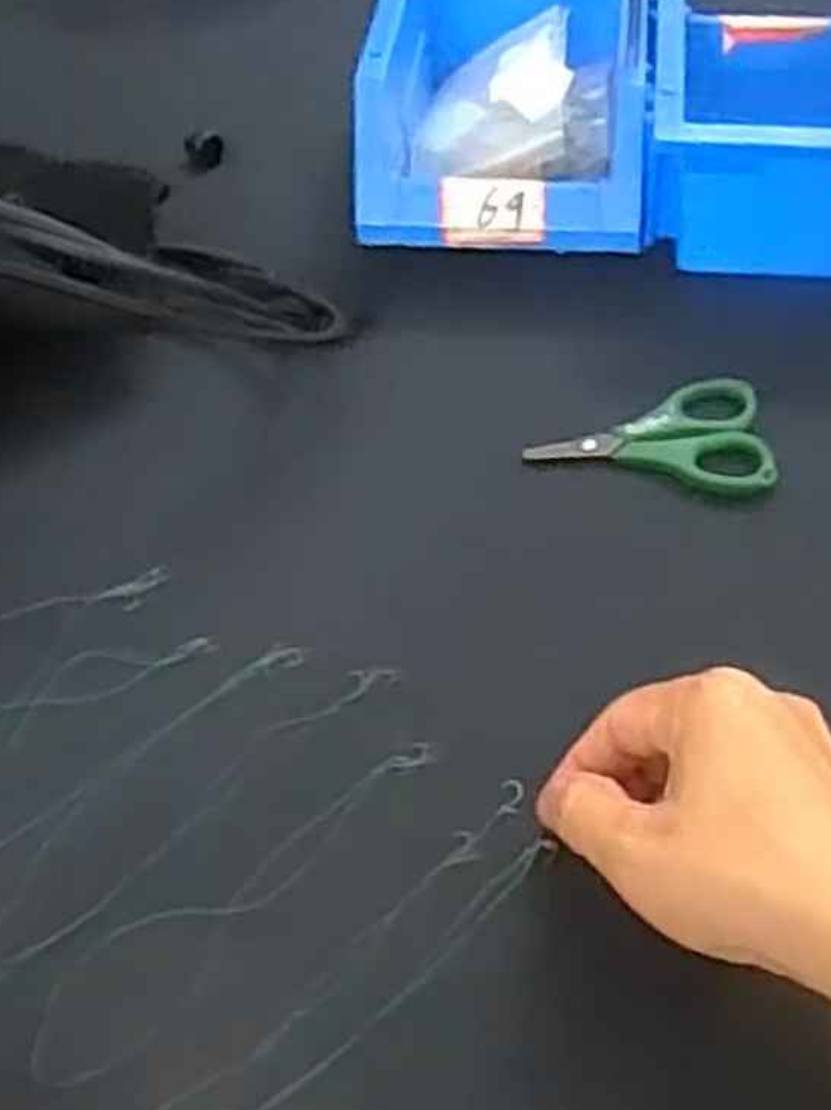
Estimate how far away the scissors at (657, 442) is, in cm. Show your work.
Edge pixels: (526, 448), (771, 492)
Physical span across the line of sight ≈ 10.1 cm
Span in pixels = √((771 - 526)² + (492 - 448)²) = 249 px
Focal length ≈ 1200 px
Depth = focal length × physical span / span in pixels = 1200 × 10.1 / 249 = 48.7 cm
